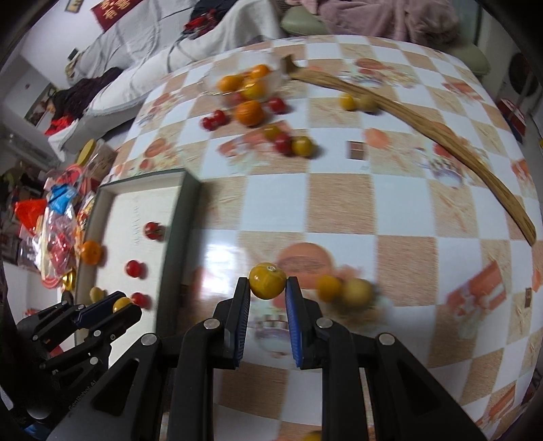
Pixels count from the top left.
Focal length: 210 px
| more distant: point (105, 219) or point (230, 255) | point (105, 219) |
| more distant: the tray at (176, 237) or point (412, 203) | tray at (176, 237) |
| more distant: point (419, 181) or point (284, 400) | point (419, 181) |
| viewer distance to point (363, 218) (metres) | 0.178 |
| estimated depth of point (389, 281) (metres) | 0.155 |
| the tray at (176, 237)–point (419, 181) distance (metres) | 0.260 |
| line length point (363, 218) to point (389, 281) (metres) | 0.063 |
